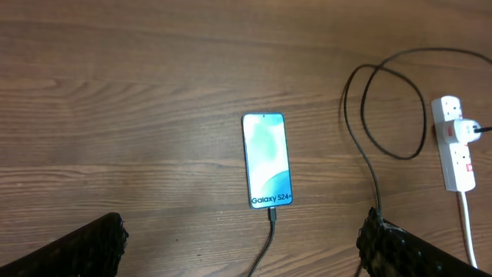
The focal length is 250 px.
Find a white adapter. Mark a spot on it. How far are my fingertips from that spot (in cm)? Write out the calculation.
Where the fingertips would meet: pixel (244, 227), depth ≈ 9.5 cm
White adapter: pixel (455, 134), depth ≈ 50.4 cm
Forward = object depth - fingertip depth = 50.4 - 9.5 = 40.9 cm
Right of the fingertips ≈ 42.7 cm
Down from the fingertips ≈ -4.3 cm
Total distance = sqrt(forward^2 + right^2 + down^2) = sqrt(40.9^2 + 42.7^2 + (-4.3)^2) = 59.3 cm
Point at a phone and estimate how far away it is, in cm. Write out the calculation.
Pixel: (264, 126)
Edges: (262, 113), (271, 206)
Size in the image = sqrt((271 - 262)^2 + (206 - 113)^2) = 93 px
Real size ≈ 15.6 cm
Distance from the camera = focal length * real size / size in the image = 250 * 15.6 / 93 = 41.9 cm
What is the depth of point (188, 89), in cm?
40.8
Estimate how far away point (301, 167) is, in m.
0.45
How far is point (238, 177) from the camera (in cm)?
41.3
